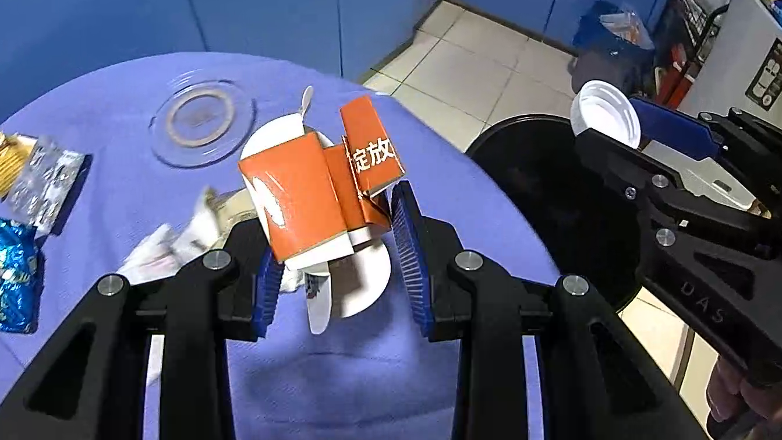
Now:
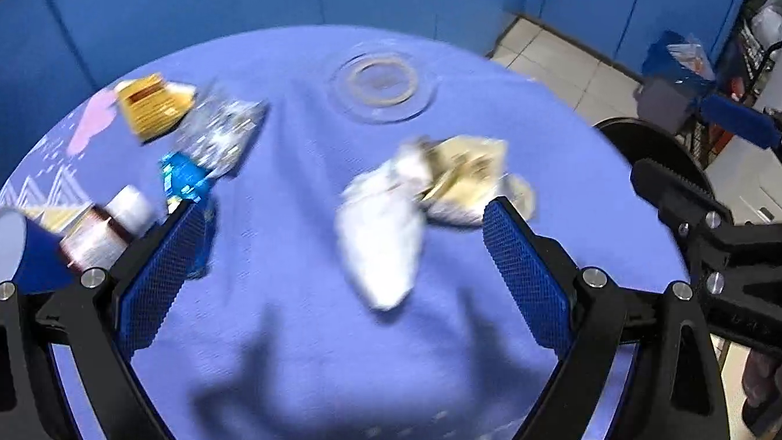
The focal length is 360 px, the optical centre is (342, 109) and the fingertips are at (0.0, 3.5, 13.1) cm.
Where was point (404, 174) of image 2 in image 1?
[185, 237]
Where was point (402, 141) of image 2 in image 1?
[202, 190]
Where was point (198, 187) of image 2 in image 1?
[14, 251]
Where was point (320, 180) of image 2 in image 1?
[122, 237]
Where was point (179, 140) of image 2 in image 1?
[14, 200]
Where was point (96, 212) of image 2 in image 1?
out of view
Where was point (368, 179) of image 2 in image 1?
[142, 245]
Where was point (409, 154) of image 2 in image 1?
[201, 210]
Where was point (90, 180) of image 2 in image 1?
out of view
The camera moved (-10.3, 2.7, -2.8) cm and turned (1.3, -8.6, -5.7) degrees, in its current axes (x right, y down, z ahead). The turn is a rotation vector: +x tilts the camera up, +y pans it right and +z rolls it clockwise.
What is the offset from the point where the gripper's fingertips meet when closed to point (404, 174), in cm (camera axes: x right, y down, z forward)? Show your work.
In image 1: (185, 237)
Lens distortion: too large to triangulate
Depth by eye ≈ 21.8 cm
Right of the camera = (x − centre x) × depth / focal length = (404 − 342) × 21.8 / 360 = 3.8 cm
Down from the camera = (y − centre y) × depth / focal length = (174 − 109) × 21.8 / 360 = 3.9 cm
From the fingertips = (right, down, depth) − fingertips = (3.8, 3.9, 21.8) − (0.0, 3.5, 13.1) = (3.8, 0.4, 8.7) cm
If I closed now, would that point be between the fingertips? no
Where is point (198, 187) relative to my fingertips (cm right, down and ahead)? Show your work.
In image 1: (14, 251)
Lens distortion: too large to triangulate
Depth by eye ≈ 19.7 cm
Right of the camera ≈ -8.5 cm
Down from the camera ≈ 4.6 cm
From the fingertips = (right, down, depth) − fingertips = (-8.5, 4.6, 19.7) − (0.0, 3.5, 13.1) = (-8.5, 1.1, 6.6) cm
If I closed now, would that point be between the fingertips? no
